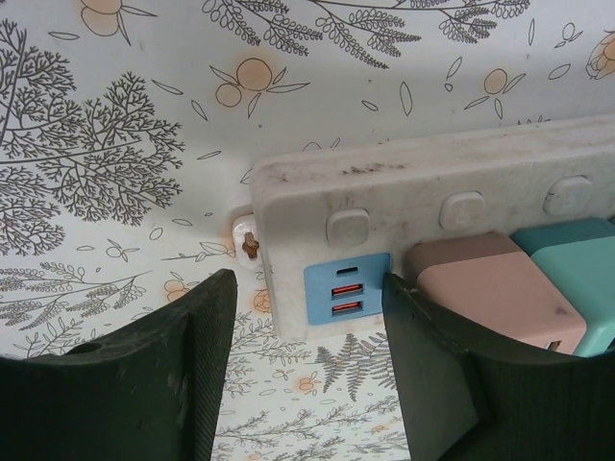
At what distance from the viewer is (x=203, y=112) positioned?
5.12 inches

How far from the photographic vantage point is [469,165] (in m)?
0.125

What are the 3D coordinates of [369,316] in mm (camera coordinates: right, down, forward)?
(28, 36, 160)

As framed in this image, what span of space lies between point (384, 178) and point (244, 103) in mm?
55

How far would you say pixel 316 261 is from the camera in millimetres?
137

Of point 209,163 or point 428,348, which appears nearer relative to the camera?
point 428,348

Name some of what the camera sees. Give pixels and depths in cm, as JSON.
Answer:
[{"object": "blue USB panel", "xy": [346, 293], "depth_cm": 15.0}]

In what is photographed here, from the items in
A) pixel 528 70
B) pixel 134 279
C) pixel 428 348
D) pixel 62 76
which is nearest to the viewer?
pixel 428 348

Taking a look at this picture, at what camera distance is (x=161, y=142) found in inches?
5.26

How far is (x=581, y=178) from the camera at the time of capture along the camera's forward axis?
133 mm

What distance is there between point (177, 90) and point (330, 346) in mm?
158

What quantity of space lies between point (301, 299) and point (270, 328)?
0.206 ft

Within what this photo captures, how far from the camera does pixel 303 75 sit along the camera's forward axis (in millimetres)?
128

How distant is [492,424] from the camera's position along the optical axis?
0.197ft

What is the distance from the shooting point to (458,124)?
14.9 centimetres

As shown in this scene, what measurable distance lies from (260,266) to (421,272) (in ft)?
0.245

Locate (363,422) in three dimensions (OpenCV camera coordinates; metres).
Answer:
(0.045, 0.143, 0.281)
